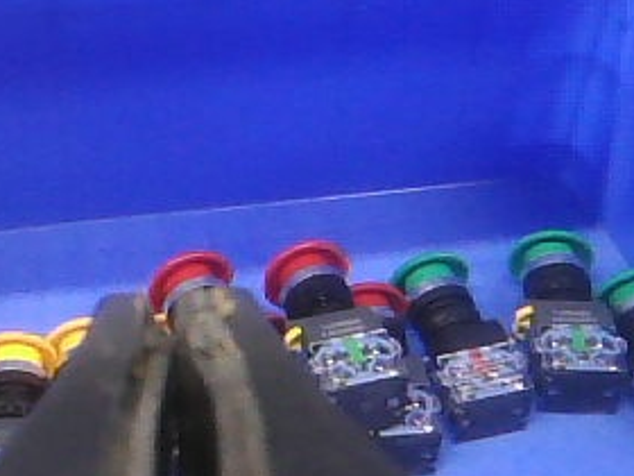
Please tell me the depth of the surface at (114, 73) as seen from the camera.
Around 50.5 centimetres.
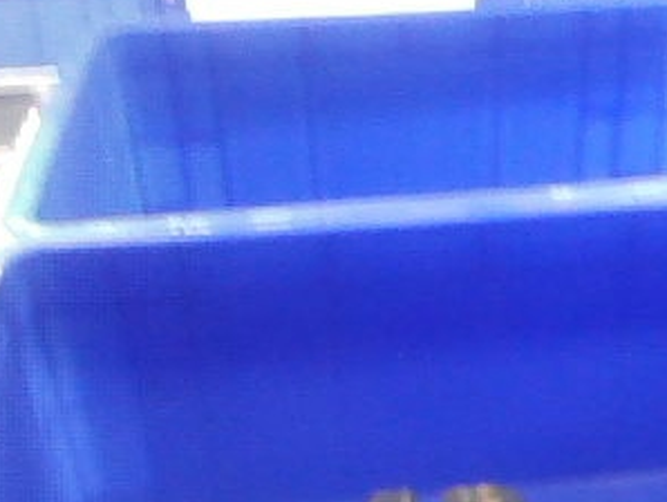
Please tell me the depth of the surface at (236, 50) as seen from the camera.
Around 78.2 centimetres.
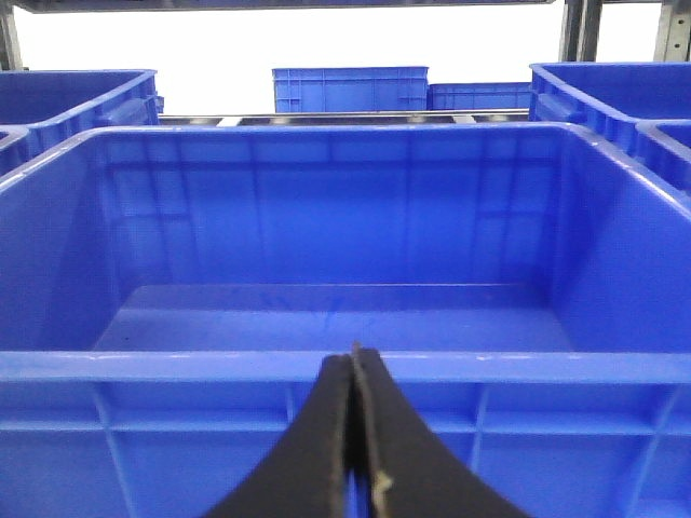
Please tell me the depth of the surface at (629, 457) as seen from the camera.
Around 20.5 centimetres.
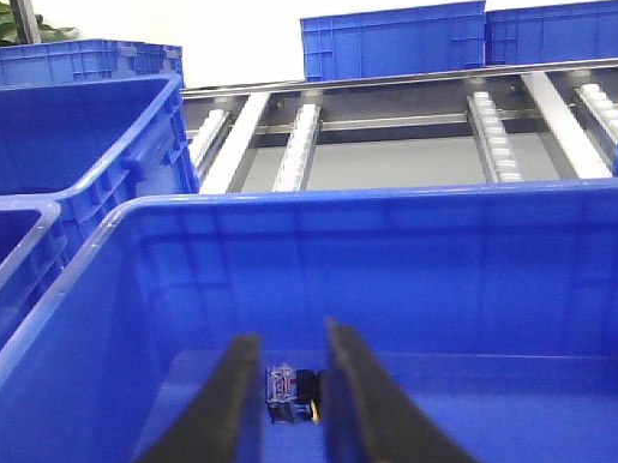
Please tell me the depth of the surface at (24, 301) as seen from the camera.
Around 42.1 centimetres.
